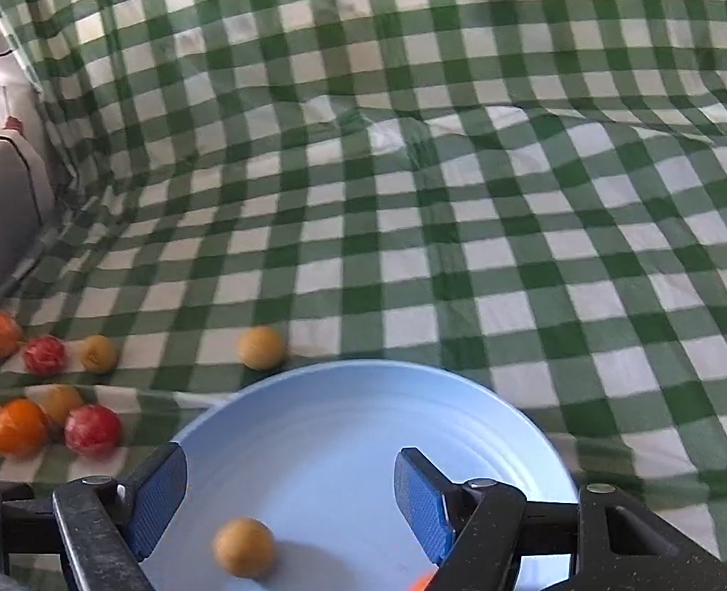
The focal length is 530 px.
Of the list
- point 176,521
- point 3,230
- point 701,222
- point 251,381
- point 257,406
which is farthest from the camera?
point 3,230

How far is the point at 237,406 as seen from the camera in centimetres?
25.8

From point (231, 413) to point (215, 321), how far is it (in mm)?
113

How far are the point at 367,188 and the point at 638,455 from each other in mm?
314

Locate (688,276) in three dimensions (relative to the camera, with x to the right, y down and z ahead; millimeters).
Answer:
(221, -16, 314)

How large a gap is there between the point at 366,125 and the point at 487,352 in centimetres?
27.8

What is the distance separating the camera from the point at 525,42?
0.49 metres

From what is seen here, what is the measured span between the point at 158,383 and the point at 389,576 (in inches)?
7.57

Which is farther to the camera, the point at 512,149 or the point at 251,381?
the point at 512,149

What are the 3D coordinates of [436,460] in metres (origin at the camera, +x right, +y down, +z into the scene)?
(0.035, 0.076, 0.241)

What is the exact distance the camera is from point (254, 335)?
311 millimetres

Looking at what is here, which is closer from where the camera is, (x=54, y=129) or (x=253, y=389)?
(x=253, y=389)

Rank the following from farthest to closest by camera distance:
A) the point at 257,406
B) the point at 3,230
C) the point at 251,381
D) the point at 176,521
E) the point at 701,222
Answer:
the point at 3,230, the point at 701,222, the point at 251,381, the point at 257,406, the point at 176,521

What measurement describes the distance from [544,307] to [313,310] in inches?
5.83

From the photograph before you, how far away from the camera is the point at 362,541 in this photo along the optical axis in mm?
215

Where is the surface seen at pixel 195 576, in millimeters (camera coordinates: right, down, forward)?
(-72, 124, 204)

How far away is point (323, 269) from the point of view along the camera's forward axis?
378mm

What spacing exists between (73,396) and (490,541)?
0.966 ft

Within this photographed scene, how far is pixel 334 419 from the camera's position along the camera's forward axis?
265 mm

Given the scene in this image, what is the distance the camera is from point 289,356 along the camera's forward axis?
12.68 inches

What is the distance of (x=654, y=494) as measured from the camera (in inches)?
8.12

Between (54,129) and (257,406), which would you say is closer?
(257,406)

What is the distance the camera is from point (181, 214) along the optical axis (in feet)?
1.59
